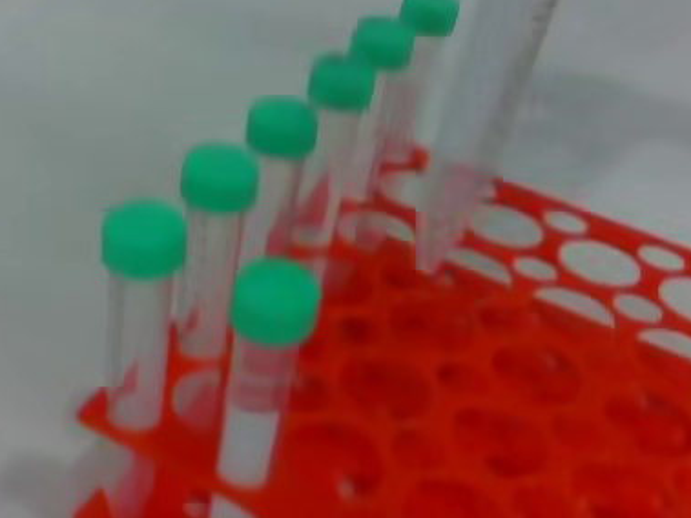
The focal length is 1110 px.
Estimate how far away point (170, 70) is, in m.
0.562
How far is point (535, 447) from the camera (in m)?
0.326
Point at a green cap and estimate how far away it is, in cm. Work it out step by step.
Location: (279, 294)
Endpoints: (267, 346), (284, 260)
Span in the image = sqrt((284 - 267)**2 + (346 - 260)**2) = 88 px
True span ~ 2.1 cm
Distance = focal length * true span / span in the image = 1110 * 2.1 / 88 = 26.5 cm
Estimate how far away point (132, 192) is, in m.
0.474
